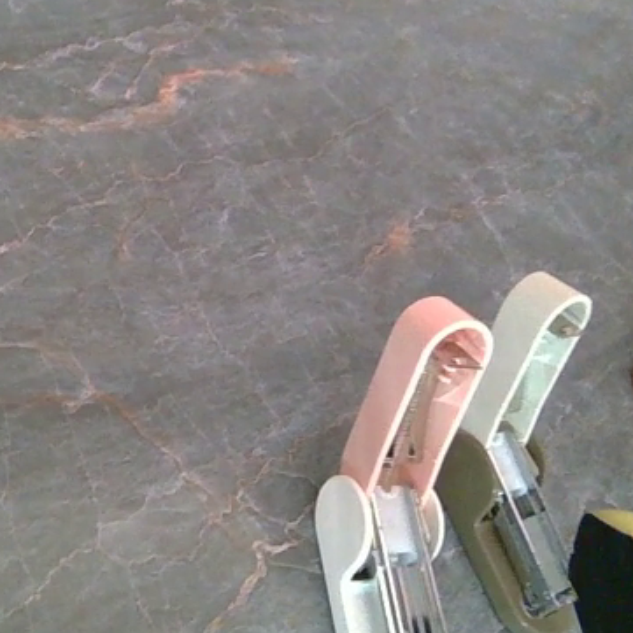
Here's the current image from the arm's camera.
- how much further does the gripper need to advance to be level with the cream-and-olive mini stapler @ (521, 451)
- About 11.0 cm.
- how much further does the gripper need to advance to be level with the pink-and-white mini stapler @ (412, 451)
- About 9.0 cm.
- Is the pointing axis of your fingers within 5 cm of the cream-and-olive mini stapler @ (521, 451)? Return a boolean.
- False
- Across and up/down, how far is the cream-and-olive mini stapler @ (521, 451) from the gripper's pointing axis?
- Right by 9.5 cm, down by 7.1 cm.
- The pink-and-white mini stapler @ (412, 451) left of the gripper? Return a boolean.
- False
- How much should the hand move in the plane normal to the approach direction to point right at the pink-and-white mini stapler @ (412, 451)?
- Right by 5.3 cm, down by 5.5 cm.
